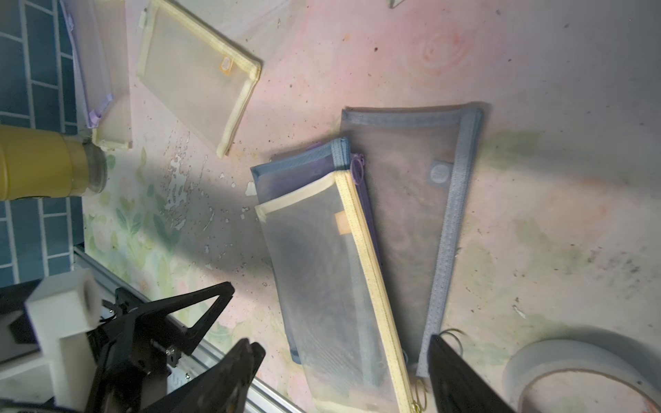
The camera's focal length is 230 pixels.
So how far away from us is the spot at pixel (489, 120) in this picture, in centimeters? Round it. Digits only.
19
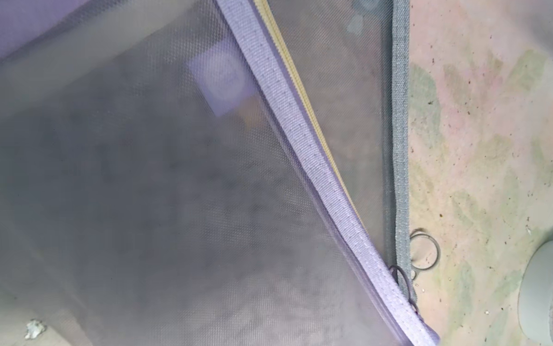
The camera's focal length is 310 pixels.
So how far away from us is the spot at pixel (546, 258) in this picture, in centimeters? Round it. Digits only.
26
